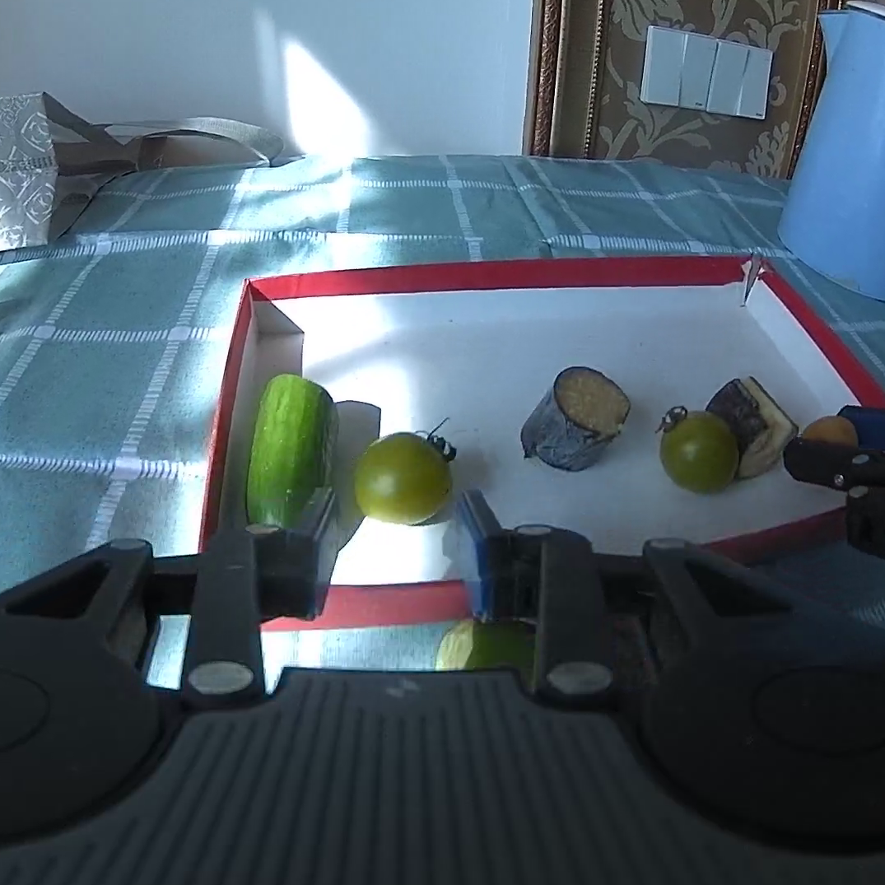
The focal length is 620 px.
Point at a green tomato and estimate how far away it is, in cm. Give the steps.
Pixel: (400, 478)
Edge pixels: (354, 478), (450, 478)
Apparent span = 450 − 354 = 96 px
Real span ≈ 3.5 cm
Distance from the camera = focal length × real span / apparent span = 620 × 3.5 / 96 = 22.6 cm
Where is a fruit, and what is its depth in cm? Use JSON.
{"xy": [697, 449], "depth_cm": 22.4}
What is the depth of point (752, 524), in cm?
22.5
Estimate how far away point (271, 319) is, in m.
0.33
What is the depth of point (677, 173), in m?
0.56
